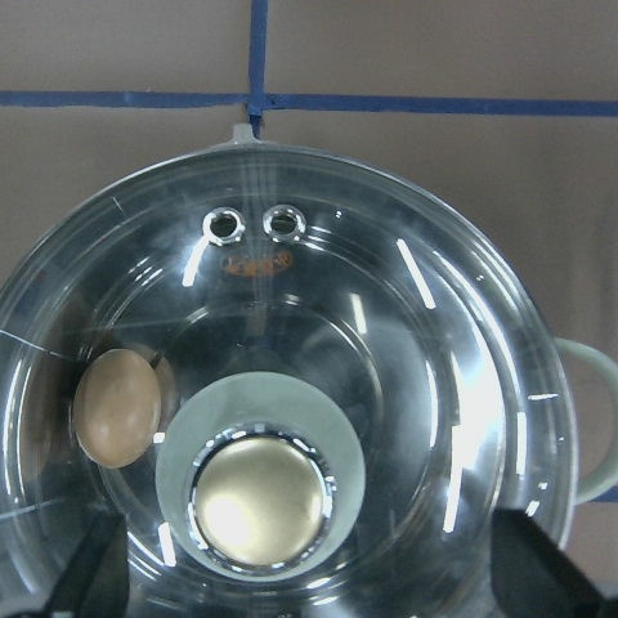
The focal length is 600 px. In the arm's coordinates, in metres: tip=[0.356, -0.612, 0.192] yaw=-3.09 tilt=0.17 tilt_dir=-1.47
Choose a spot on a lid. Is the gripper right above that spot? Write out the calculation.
Lid: pixel (413, 335)
Spot straight below the gripper: (303, 517)
Error right in the image ≈ 0.061 m
Error up in the image ≈ 0.054 m
Image right, in the arm's axes = (cos(yaw), sin(yaw)) = (cos(-3.09), sin(-3.09)) = (-0.999, -0.052)
Image up, in the arm's axes = (-sin(yaw), cos(yaw)) = (0.052, -0.999)
Move = error right · image right + error up · image up = 0.061 · (-0.999, -0.052) + 0.054 · (0.052, -0.999) = (-0.058, -0.057) m
New position = tip + move = (0.356, -0.612) + (-0.058, -0.057) = (0.298, -0.669) m
Distance to move = √((-0.058)² + (-0.057)²) = 0.081 m
Lined up (within 0.02 m)? 0.081 ≥ 0.02, so no
